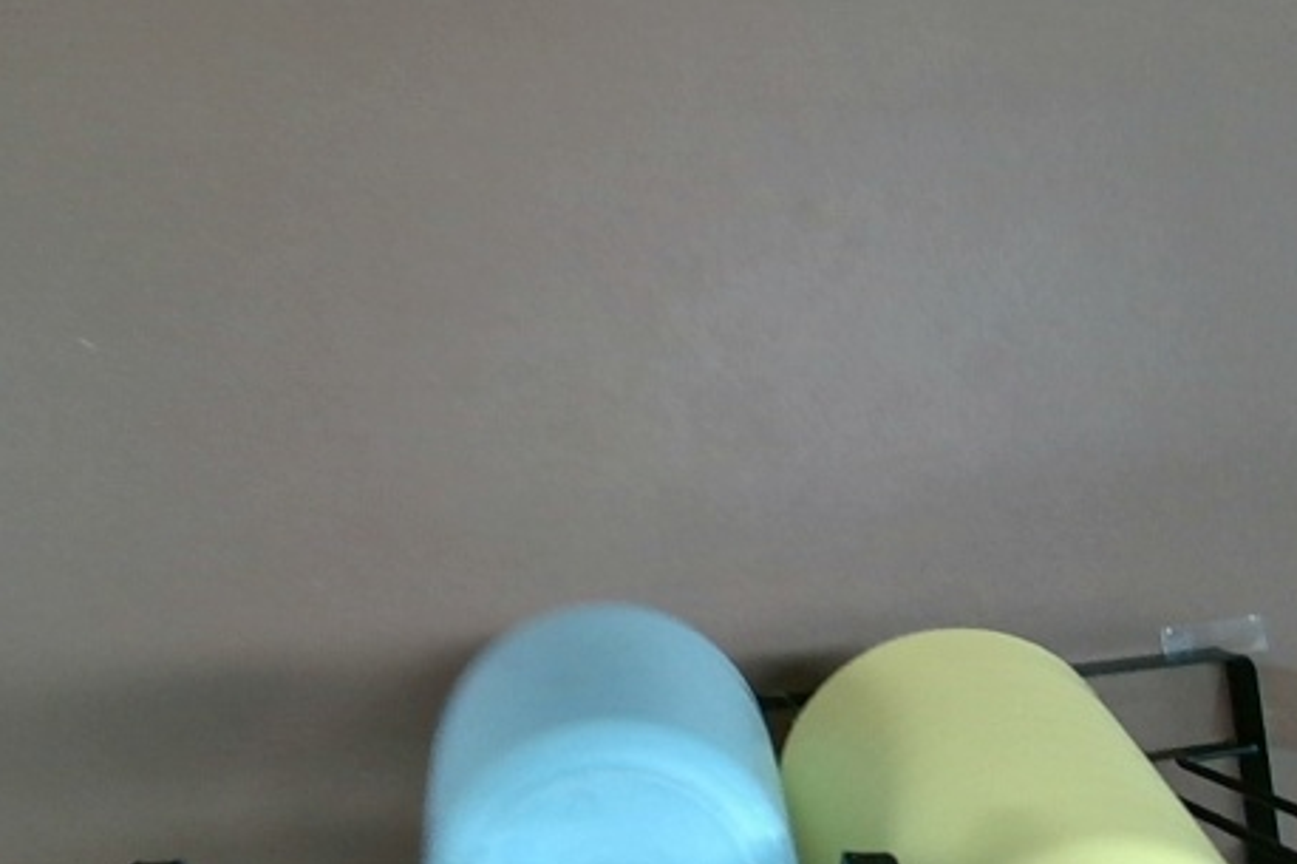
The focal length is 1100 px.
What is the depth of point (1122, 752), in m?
0.192
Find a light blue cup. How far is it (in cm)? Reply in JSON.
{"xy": [610, 854], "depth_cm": 17.3}
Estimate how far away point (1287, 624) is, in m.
0.318
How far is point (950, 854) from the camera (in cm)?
17.4
